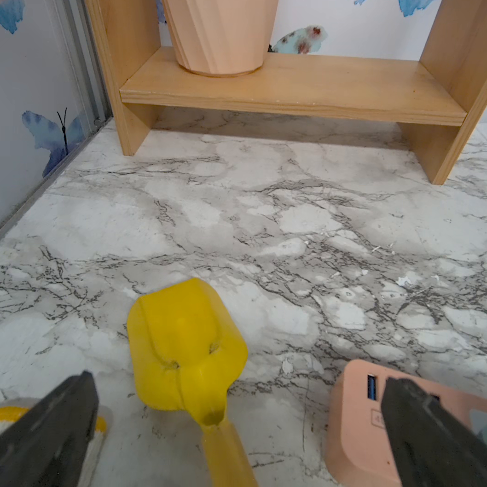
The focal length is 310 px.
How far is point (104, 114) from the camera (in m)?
0.503
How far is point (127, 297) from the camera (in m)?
0.230
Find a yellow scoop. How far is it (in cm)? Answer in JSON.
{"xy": [187, 346], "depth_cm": 17.8}
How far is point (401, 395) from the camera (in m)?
0.085
